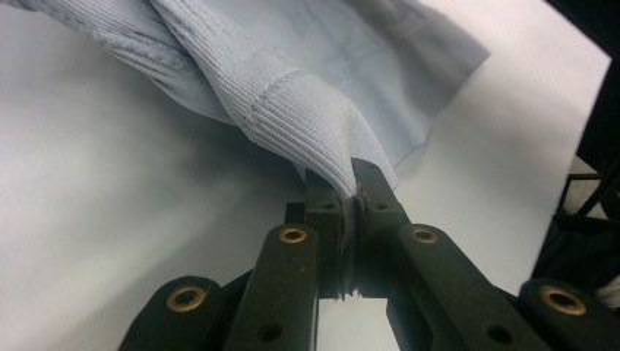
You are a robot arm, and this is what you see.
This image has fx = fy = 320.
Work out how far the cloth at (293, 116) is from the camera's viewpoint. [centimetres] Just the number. 9.8
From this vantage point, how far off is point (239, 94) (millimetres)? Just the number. 98
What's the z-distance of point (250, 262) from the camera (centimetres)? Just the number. 14.1
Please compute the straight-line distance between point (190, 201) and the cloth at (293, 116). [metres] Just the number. 0.076
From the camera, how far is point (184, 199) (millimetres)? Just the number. 145
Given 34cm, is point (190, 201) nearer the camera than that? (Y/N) Y
